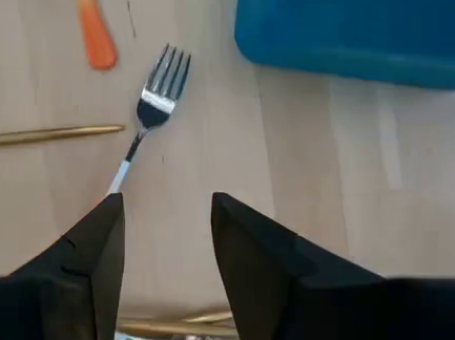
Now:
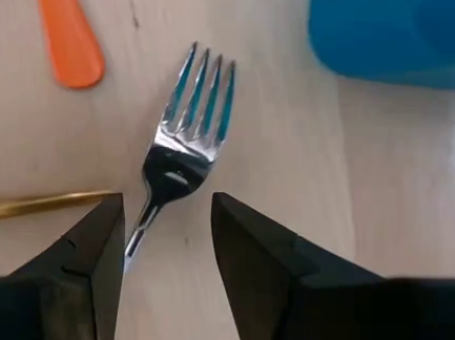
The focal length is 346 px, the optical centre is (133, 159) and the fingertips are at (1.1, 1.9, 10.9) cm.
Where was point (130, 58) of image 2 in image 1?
[130, 53]
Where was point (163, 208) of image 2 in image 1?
[146, 137]
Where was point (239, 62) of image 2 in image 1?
[193, 55]
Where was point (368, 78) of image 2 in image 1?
[271, 65]
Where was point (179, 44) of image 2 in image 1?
[159, 46]
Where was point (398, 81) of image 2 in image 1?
[289, 67]
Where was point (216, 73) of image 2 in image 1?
[179, 61]
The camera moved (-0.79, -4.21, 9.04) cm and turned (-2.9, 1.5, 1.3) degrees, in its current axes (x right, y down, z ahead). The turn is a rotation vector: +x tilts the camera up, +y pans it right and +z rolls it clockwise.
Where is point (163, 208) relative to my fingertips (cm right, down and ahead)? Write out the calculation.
Match in image 1: (146, 137)
Lens distortion: small
With the camera's turn undone = (146, 137) rotated by (2.9, -1.5, -1.3) degrees = (136, 119)
Disparity in y = 119 − 208 = -89 px
Pixels from centre = 119 − 159 = -40 px
Depth = (focal length × move down − pixels from centre × move ahead) ÷ disparity = (346 × (-4.21) − (-40) × 9.04) ÷ (-89) = (-1456.66 − (-361.6)) ÷ (-89) = -1095.06 ÷ (-89) = 12.3 cm
Right of the camera = (x − centre x) × depth ÷ focal length = (163 − 133) × 12.3 ÷ 346 = 1.1 cm
Down from the camera = (y − centre y) × depth ÷ focal length = (208 − 159) × 12.3 ÷ 346 = 1.7 cm
From the fingertips = (right, down, depth) − fingertips = (1.1, 1.7, 12.3) − (1.1, 1.9, 10.9) = (0.0, -0.2, 1.4) cm
Between the fingers? maybe
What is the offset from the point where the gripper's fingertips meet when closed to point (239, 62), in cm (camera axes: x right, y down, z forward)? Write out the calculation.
Match in image 1: (193, 55)
Lens distortion: small
With the camera's turn undone = (193, 55) rotated by (2.9, -1.5, -1.3) degrees = (182, 35)
Disparity in x = 182 − 239 = -57 px
Pixels from centre = 182 − 133 = 49 px
Depth = (focal length × move right − pixels from centre × move ahead) ÷ disparity = (346 × (-0.79) − 49 × 9.04) ÷ (-57) = (-273.34 − 442.96) ÷ (-57) = -716.3 ÷ (-57) = 12.6 cm
Right of the camera = (x − centre x) × depth ÷ focal length = (239 − 133) × 12.6 ÷ 346 = 3.9 cm
Down from the camera = (y − centre y) × depth ÷ focal length = (62 − 159) × 12.6 ÷ 346 = -3.5 cm
From the fingertips = (right, down, depth) − fingertips = (3.9, -3.5, 12.6) − (1.1, 1.9, 10.9) = (2.8, -5.4, 1.7) cm
Between the fingers? no
